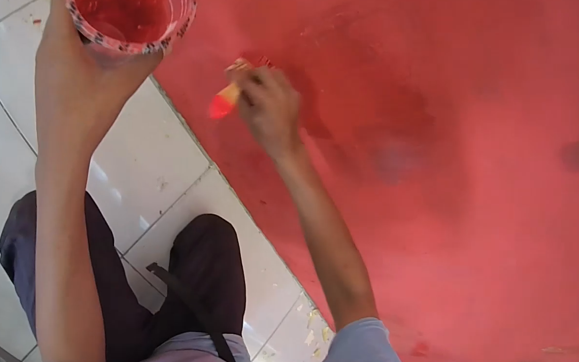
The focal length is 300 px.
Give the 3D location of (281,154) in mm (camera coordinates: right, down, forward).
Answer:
(-10, -34, 393)

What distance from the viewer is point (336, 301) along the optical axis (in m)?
0.38

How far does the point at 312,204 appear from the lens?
15.29 inches

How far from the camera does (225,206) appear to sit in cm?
77.8

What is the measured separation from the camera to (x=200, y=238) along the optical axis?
1.930ft

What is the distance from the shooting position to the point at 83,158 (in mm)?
163

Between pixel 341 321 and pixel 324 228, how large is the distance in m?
0.13

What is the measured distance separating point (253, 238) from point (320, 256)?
1.600 ft

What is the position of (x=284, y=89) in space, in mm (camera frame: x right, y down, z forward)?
(-4, -115, 369)

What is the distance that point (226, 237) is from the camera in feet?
2.15

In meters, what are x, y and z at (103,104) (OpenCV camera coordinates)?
(-0.117, -0.049, 0.160)

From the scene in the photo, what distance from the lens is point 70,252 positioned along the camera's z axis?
0.567 ft

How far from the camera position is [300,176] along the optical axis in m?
0.39

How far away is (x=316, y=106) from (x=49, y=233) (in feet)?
1.34

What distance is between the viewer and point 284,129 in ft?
1.26
